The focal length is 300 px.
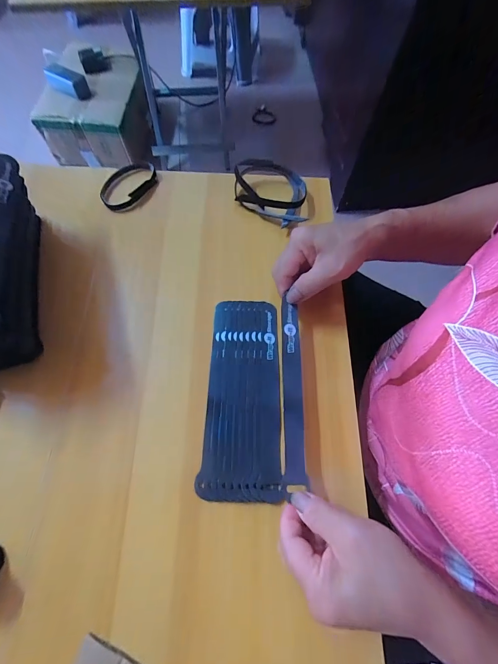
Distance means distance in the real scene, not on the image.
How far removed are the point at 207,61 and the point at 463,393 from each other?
167.2 cm

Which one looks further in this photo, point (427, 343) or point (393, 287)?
point (393, 287)

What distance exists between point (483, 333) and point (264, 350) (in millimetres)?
190

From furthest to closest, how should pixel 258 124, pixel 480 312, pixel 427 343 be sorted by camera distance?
1. pixel 258 124
2. pixel 427 343
3. pixel 480 312

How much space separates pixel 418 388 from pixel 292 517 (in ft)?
0.459

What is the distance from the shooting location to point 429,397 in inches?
8.44

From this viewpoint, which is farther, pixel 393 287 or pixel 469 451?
pixel 393 287

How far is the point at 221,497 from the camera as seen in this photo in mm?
271

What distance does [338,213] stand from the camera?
1.034 meters

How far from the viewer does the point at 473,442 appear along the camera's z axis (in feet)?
0.613

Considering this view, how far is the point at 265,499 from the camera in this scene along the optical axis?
27.1 cm

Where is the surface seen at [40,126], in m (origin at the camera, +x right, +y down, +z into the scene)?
(-0.673, -0.663, 0.972)

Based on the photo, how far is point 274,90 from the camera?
4.684ft

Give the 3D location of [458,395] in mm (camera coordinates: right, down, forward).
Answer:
(140, 43, 201)

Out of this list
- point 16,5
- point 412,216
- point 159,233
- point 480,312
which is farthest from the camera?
point 16,5

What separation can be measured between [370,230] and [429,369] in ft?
0.474

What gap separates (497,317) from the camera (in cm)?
19.0

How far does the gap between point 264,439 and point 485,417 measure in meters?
0.182

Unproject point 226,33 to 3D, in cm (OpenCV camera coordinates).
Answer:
(-10.1, -131.3, 132.1)

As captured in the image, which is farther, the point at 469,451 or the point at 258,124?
the point at 258,124

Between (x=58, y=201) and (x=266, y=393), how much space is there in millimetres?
348

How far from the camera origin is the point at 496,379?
189 millimetres

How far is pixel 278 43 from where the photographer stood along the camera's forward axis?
1.381 metres
